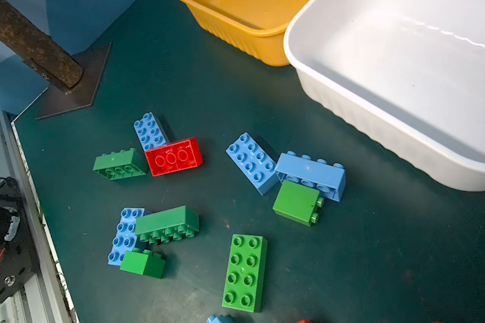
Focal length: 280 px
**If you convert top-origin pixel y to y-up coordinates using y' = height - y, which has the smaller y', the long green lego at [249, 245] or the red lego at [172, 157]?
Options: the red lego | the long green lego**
the long green lego

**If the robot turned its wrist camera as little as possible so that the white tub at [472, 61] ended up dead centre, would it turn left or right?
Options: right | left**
right

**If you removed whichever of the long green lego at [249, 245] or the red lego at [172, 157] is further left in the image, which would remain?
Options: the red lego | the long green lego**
the long green lego

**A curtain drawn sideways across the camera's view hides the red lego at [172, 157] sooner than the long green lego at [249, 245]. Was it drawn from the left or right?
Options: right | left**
left

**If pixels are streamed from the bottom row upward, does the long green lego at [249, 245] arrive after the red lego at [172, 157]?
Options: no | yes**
no

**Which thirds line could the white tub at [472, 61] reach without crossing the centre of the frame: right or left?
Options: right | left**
right

